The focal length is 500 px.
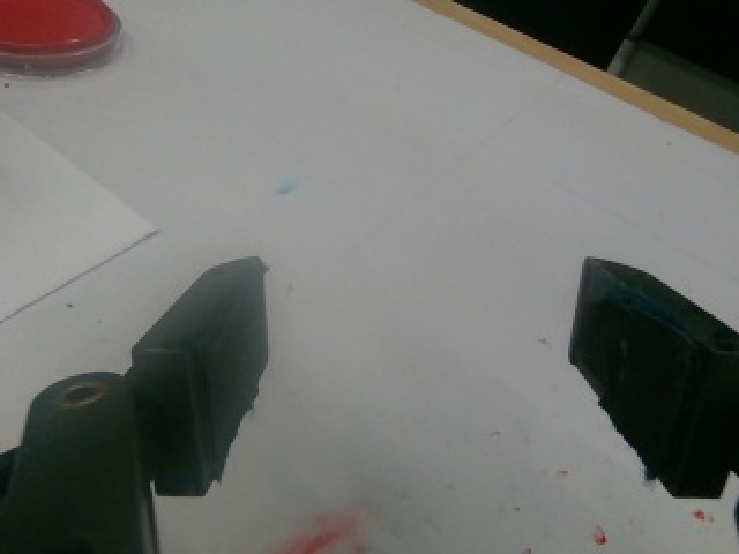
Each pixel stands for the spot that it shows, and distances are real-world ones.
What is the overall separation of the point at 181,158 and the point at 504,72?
0.243 metres

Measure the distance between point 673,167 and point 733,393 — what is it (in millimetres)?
299

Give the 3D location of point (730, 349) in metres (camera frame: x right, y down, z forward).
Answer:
(0.050, 0.010, 0.068)

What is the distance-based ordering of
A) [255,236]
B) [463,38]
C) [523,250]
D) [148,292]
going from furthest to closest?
1. [463,38]
2. [523,250]
3. [255,236]
4. [148,292]

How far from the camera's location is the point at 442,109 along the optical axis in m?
0.306

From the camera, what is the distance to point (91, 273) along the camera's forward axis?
17.8cm

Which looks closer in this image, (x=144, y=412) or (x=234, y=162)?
(x=144, y=412)

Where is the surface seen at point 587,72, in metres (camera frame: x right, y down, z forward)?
(0.179, -0.168, 0.406)

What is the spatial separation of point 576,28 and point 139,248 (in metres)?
1.678

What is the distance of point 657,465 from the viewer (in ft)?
0.254

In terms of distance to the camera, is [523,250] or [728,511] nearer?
[728,511]

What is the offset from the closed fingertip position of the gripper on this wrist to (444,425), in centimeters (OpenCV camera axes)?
(1.3, 4.3, 5.2)

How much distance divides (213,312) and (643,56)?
1703 millimetres

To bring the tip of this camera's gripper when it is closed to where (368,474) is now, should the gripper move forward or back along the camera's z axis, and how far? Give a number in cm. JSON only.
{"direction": "forward", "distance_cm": 3.7}

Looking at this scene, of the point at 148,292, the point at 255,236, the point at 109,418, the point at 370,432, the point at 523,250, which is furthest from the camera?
the point at 523,250

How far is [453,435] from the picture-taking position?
16.3 centimetres

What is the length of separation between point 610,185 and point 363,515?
23.4cm

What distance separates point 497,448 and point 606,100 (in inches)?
11.94

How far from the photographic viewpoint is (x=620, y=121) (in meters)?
0.343

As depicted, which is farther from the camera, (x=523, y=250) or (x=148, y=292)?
(x=523, y=250)

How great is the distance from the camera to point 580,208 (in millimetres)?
264

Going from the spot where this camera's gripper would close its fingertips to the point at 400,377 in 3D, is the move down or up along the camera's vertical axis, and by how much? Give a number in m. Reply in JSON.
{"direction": "down", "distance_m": 0.028}

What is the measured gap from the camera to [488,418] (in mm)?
169

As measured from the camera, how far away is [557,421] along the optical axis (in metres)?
0.174

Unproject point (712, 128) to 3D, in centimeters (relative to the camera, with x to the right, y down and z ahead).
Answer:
(26.7, -11.6, 38.2)

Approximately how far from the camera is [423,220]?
23.2 cm

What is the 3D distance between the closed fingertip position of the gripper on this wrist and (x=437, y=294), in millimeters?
92
